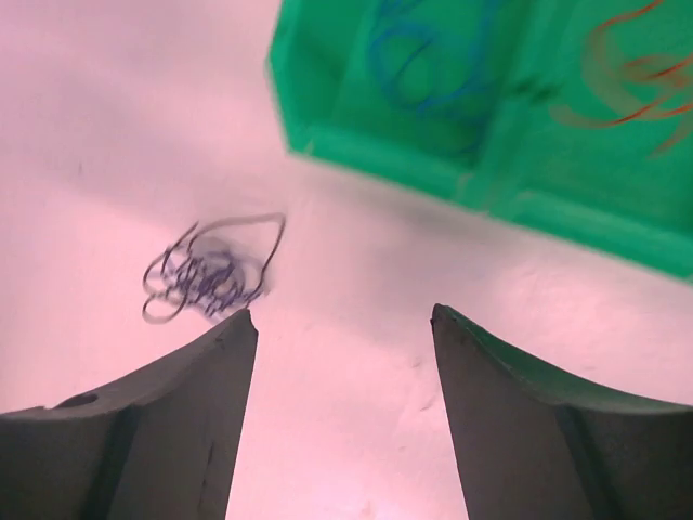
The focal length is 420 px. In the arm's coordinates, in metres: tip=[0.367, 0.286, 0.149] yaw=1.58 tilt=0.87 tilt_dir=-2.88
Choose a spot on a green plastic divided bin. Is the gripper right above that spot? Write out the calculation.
Green plastic divided bin: at (590, 186)
Going straight down, the gripper lands at: (403, 282)
Error right in the picture: about 0.106 m
Error up in the picture: about 0.056 m
Picture right, in the arm's axes = (cos(yaw), sin(yaw)) = (cos(1.58), sin(1.58)) = (-0.009, 1.000)
Picture up, in the arm's axes = (-sin(yaw), cos(yaw)) = (-1.000, -0.009)
Move = error right * picture right + error up * picture up = 0.106 * (-0.009, 1.000) + 0.056 * (-1.000, -0.009) = (-0.057, 0.105) m
New position = tip + move = (0.367, 0.286) + (-0.057, 0.105) = (0.310, 0.391) m
Distance to move = sqrt((-0.057)^2 + 0.105^2) = 0.119 m
Lined up (within 0.02 m)? 0.119 >= 0.02, so no
